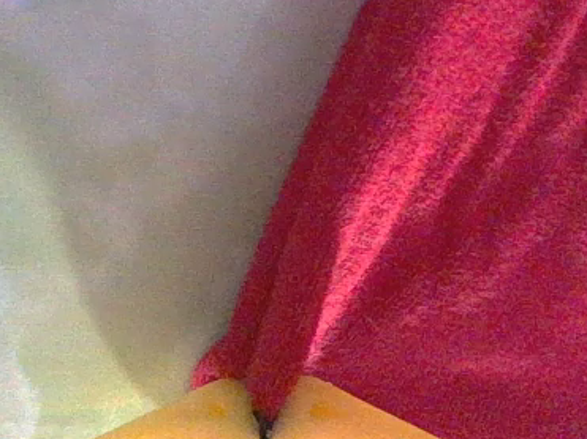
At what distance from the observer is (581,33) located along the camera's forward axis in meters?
0.097

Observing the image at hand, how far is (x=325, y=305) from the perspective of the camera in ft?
0.317

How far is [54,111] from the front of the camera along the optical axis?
6.6 centimetres

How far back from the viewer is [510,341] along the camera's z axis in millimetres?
123

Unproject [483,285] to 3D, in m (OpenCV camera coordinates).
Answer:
(0.033, 0.011, 0.112)

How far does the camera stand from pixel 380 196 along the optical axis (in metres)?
0.091

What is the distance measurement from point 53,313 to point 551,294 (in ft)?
0.297

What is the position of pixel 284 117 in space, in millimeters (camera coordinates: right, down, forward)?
(-1, -13, 80)

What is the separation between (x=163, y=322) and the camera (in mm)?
87

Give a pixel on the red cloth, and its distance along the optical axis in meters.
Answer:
(545, 150), 0.105 meters

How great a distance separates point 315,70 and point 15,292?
46mm

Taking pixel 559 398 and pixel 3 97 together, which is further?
pixel 559 398

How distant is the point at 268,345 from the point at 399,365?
31 millimetres

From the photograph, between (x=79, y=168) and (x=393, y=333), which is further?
(x=393, y=333)

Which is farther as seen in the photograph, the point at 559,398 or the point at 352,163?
the point at 559,398

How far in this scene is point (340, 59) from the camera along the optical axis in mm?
80

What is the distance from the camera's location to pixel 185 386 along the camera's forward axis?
9.5cm
